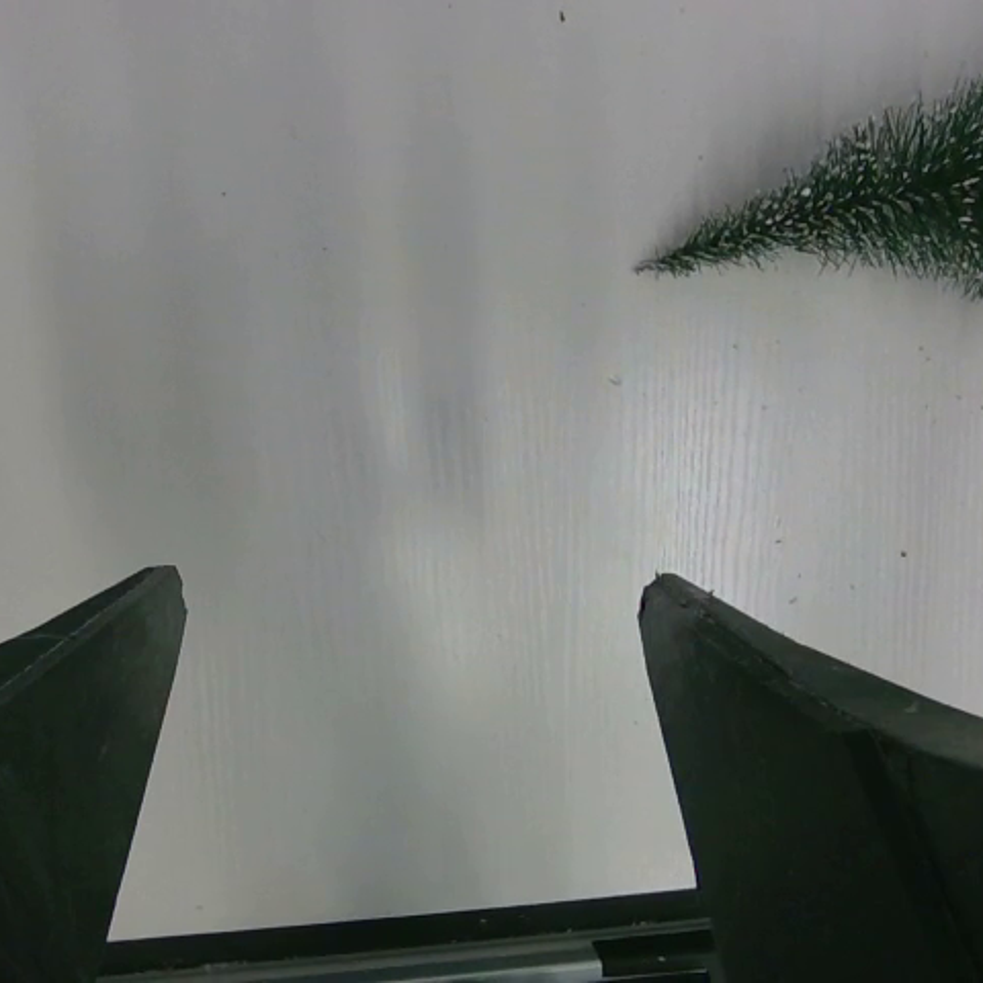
Operator: Is the tree at pixel (x=930, y=193) positioned to the left or right of the gripper in this frame? Reply in plain English.
Robot: Measured against the claw, the tree at pixel (x=930, y=193) lies right.
Operator: Does the TCP fall short of the tree at pixel (x=930, y=193) after 10 in along its heading? Yes or no?
Robot: No
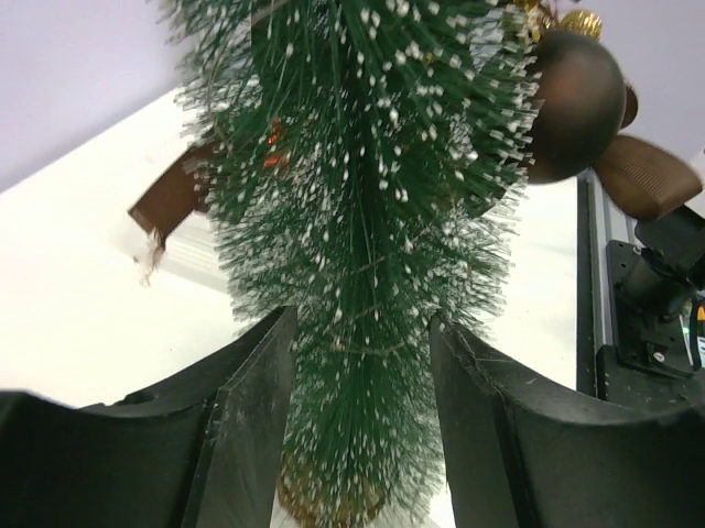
Operator: Is the brown bauble at pixel (x=581, y=98) positioned to the left or right of the gripper in this frame? Reply in plain English.
Robot: Measured against the claw, the brown bauble at pixel (x=581, y=98) lies right.
Operator: Does the TCP fall short of the brown bauble at pixel (x=581, y=98) after 0.7 in along its heading? Yes or no?
Robot: Yes
